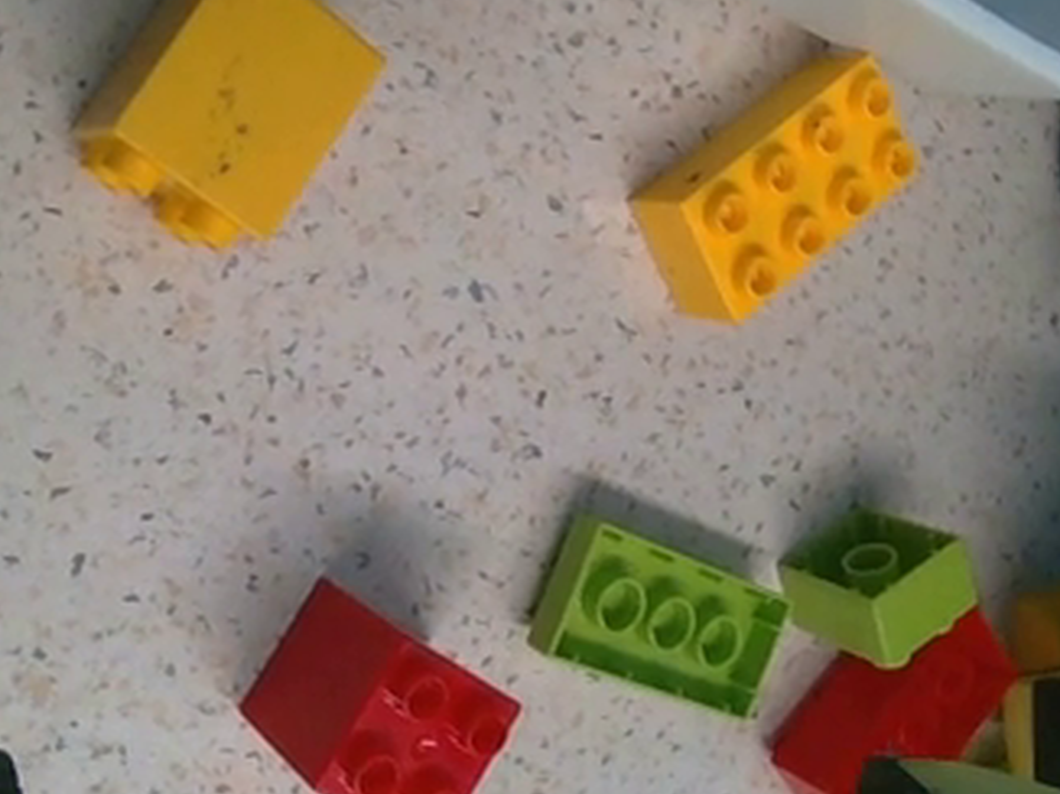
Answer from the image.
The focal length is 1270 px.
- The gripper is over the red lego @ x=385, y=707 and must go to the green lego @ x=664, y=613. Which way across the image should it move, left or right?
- right
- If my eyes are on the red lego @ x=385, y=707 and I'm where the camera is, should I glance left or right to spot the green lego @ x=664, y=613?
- right
